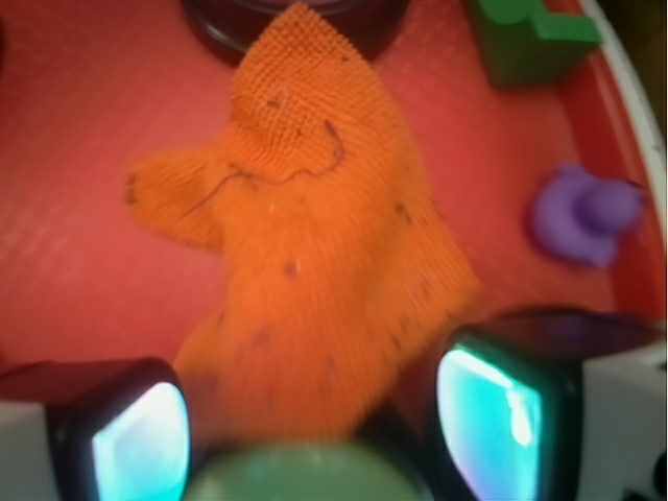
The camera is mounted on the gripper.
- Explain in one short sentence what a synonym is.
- A synonym is a word that means the same or nearly the same as another word.
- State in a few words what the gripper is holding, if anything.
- Nothing visible between its fingers
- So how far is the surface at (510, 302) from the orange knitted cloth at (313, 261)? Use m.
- approximately 0.084 meters
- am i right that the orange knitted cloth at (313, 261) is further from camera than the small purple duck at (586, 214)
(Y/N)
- N
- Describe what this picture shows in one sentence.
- A gripper's camera looks down at a red surface with a crumpled orange cloth marked by dark specks and a dark thread, a small purple duck-like toy, a green block-like object and a dark round object near the top.
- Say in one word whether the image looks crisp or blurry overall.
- Blurry
